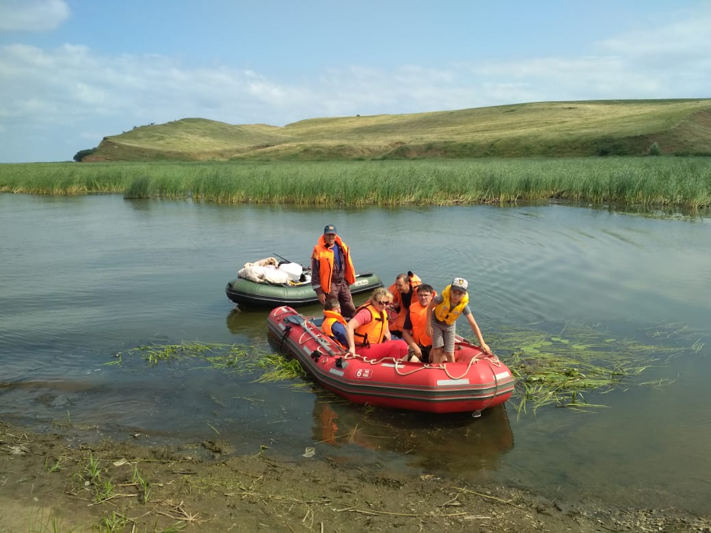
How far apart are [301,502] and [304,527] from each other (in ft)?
0.92

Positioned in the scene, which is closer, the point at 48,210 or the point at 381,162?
the point at 48,210

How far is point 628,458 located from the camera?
16.9ft

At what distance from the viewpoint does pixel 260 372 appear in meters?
7.18

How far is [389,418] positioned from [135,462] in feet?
7.67

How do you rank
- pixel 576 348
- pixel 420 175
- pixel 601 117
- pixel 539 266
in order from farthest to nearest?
pixel 601 117 → pixel 420 175 → pixel 539 266 → pixel 576 348

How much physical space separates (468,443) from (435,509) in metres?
1.20

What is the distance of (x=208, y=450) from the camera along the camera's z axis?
523cm

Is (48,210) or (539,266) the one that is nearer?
(539,266)

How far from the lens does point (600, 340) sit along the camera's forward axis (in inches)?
316

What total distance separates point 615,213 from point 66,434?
58.5 feet

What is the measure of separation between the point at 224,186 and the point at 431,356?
19152mm

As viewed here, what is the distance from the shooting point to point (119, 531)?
13.1 feet

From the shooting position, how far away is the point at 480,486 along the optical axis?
4746 millimetres

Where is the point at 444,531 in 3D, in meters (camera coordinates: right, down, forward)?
(0.60, 1.77, 4.12)

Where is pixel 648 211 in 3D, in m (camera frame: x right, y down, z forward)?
(9.28, -1.74, 19.56)

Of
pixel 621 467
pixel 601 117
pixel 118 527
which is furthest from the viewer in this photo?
pixel 601 117

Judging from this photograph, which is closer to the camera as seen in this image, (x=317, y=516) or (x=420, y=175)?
(x=317, y=516)

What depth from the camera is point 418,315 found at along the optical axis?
6758mm

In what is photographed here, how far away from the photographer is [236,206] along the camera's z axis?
76.0 ft

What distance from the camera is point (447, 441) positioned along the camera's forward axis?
18.1 feet

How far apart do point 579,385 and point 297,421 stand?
9.97 ft

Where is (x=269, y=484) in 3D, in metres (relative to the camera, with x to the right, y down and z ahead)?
(-0.65, 1.65, 4.68)
